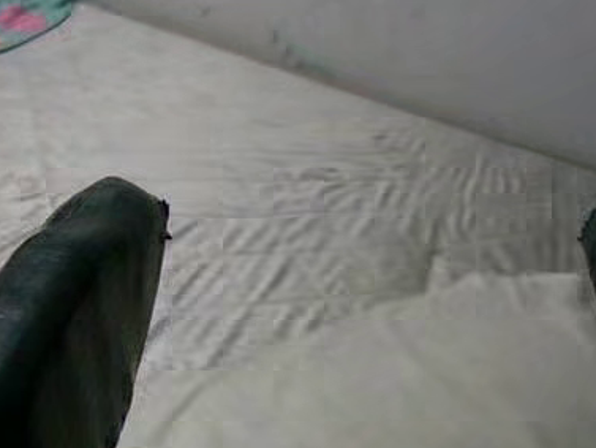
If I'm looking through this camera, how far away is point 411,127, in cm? It's roughly 128.3 cm from the lens.
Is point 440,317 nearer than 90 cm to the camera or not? yes
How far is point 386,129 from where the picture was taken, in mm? Its depth is about 1252 mm.
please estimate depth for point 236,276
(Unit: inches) About 30.8 in.
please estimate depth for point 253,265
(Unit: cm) I'd estimate 80.6 cm.
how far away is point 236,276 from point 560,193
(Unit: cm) I'd say 67.1 cm.
